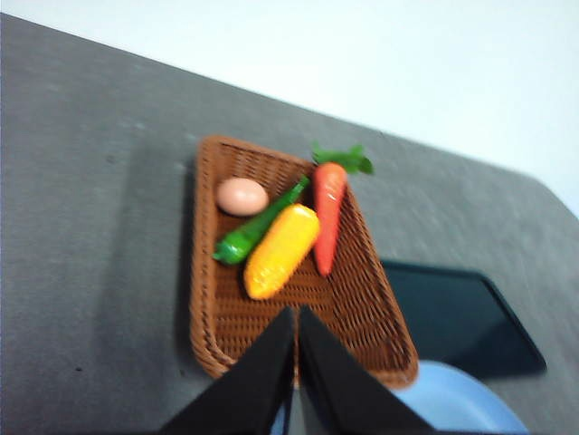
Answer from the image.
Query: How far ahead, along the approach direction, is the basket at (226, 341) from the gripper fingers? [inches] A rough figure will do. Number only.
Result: 7
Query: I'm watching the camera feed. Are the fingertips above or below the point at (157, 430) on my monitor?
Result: above
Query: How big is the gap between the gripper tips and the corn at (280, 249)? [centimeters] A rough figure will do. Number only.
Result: 27
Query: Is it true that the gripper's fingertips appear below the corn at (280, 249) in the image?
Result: yes
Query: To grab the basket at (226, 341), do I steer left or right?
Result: left
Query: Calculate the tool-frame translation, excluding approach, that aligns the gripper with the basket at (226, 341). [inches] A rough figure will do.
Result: left 2 / down 6
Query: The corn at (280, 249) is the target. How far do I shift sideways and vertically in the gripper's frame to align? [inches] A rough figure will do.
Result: left 1 / down 4
